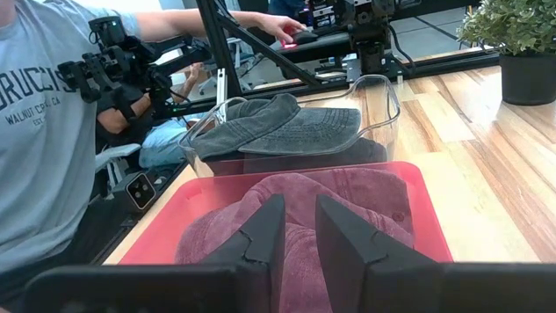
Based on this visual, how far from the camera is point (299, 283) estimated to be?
0.531ft

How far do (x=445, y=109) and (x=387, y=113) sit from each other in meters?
0.095

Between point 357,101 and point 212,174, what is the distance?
0.404 metres

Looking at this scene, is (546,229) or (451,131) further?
(451,131)

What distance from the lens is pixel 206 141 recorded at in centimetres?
31.4

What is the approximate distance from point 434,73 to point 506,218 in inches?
18.82

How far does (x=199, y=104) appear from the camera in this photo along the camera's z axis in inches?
33.09

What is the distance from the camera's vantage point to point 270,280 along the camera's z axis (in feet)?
0.201

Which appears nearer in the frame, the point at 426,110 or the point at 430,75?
the point at 426,110

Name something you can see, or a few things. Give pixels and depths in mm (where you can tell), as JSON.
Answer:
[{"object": "maroon hat", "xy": [349, 195], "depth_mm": 236}, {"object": "person", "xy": [40, 129]}]

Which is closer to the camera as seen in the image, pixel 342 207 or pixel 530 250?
pixel 342 207

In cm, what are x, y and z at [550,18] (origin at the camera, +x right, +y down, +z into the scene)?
(33.4, -16.9, 35.0)

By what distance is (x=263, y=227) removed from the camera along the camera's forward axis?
0.075 meters

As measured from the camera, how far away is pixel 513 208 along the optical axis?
0.280 m

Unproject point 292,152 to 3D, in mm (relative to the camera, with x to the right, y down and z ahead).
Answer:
(15, -4, 295)

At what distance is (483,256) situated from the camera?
0.802 feet

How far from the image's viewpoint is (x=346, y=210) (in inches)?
3.51

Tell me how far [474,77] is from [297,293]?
0.626 meters
